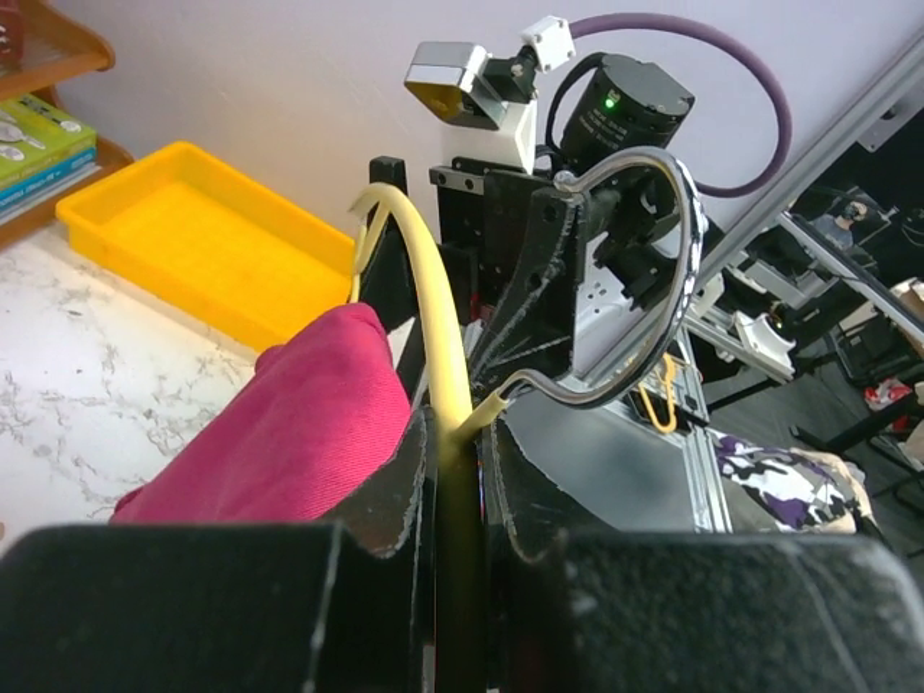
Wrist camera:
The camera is 0.58 m above the table.
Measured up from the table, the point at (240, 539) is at 0.54 m.
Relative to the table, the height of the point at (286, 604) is 0.54 m.
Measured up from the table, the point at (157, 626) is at 0.54 m.
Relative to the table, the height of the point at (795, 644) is 0.55 m.
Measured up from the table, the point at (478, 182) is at 0.44 m.
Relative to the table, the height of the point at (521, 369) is 0.40 m.
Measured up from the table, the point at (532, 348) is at 0.41 m.
